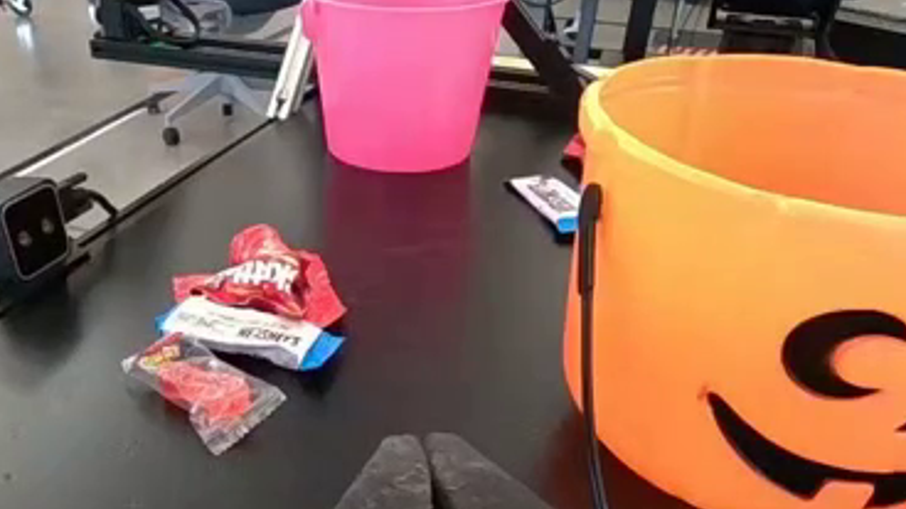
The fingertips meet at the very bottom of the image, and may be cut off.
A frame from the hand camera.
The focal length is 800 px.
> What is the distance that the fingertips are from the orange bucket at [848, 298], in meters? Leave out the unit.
0.175
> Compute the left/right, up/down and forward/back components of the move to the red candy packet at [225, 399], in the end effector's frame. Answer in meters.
0.059 to the left, 0.084 down, 0.213 forward
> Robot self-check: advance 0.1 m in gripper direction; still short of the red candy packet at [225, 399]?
yes
